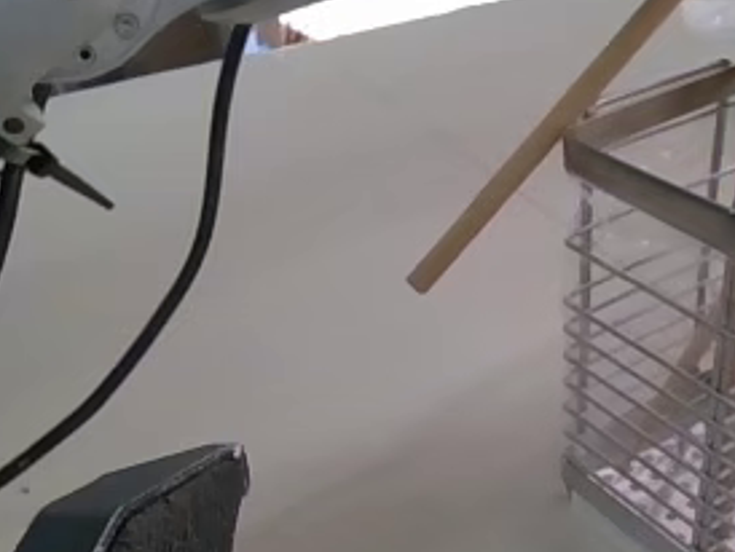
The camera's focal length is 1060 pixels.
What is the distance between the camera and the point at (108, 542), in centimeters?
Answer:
Roughly 7.4 centimeters from the viewpoint.
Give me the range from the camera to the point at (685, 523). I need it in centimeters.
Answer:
Roughly 32.7 centimeters from the viewpoint.
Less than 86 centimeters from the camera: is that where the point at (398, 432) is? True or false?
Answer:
true
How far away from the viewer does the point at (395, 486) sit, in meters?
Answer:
Roughly 0.383 meters from the viewpoint.
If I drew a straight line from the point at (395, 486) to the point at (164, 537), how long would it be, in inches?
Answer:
Roughly 12.1 inches in a straight line.
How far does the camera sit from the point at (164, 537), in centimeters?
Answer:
The camera is 8.2 centimeters from the point at (164, 537).
